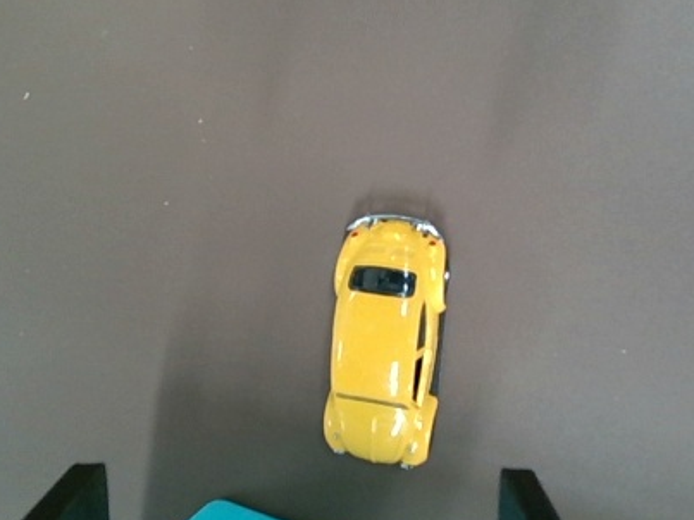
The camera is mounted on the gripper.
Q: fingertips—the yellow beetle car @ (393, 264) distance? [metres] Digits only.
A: 0.115
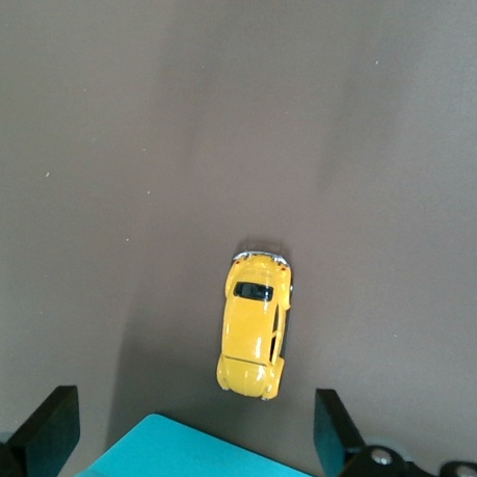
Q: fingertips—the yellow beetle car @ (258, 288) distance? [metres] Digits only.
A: 0.116
